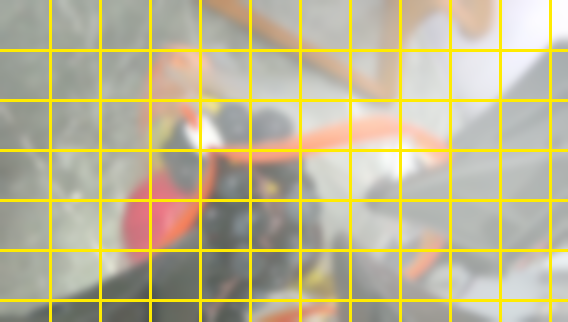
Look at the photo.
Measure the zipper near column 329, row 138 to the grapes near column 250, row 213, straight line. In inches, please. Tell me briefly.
Around 1.9 inches.
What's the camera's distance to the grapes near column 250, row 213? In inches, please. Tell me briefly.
About 7.1 inches.
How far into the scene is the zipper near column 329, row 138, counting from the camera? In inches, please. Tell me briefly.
That's 6.8 inches.
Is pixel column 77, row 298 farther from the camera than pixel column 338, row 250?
No
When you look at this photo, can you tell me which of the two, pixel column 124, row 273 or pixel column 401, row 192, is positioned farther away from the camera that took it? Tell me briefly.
Farther: pixel column 401, row 192
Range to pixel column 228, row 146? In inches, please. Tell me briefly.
Roughly 7.1 inches from the viewpoint.
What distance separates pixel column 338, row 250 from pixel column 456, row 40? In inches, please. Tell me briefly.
The distance is about 27.0 inches.
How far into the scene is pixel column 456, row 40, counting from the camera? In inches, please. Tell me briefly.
Its depth is about 27.9 inches.
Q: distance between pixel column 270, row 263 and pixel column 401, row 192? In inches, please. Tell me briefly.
I'd say 2.7 inches.
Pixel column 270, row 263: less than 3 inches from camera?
No
